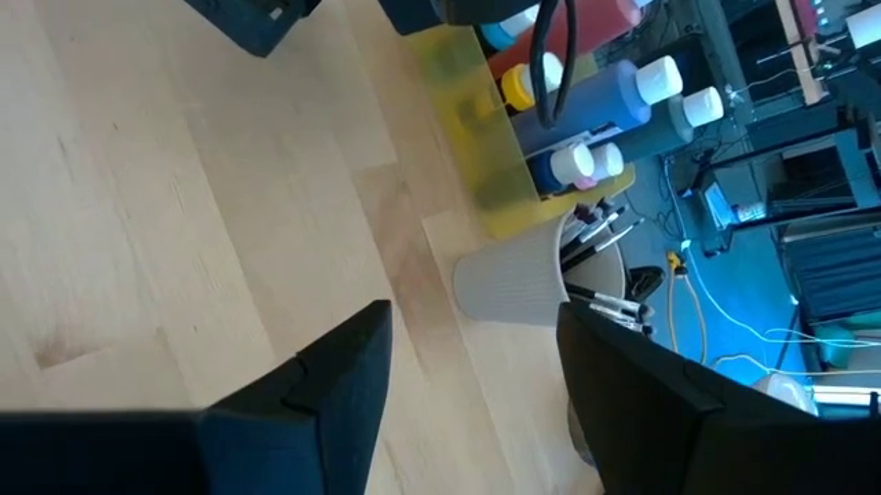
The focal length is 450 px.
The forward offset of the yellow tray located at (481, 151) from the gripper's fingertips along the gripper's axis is 274 mm.
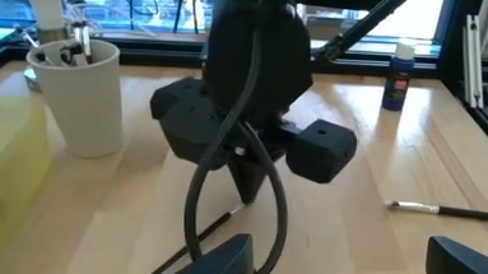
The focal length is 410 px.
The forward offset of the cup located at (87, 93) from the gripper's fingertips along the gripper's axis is 311 mm.
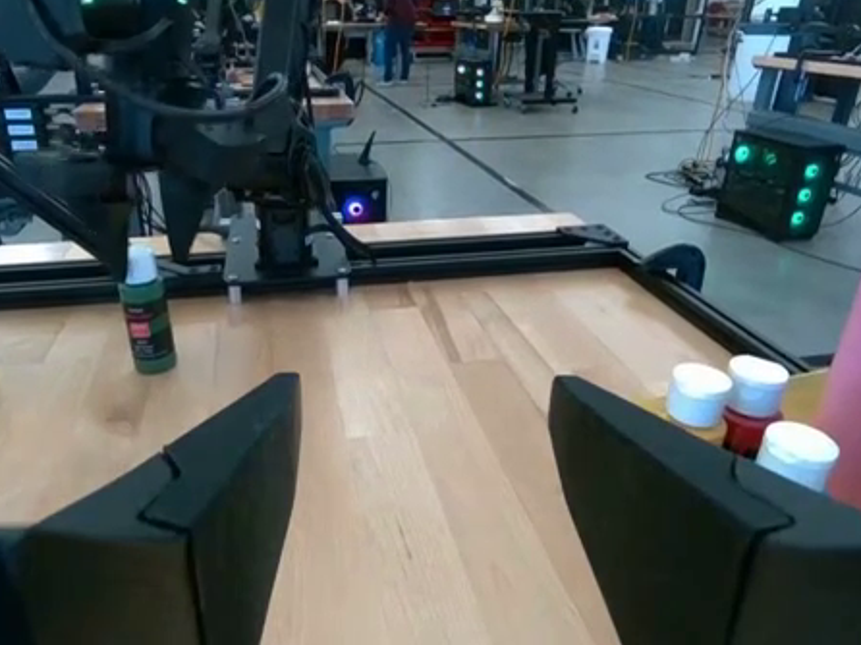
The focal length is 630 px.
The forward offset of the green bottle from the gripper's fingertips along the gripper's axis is 348 mm.
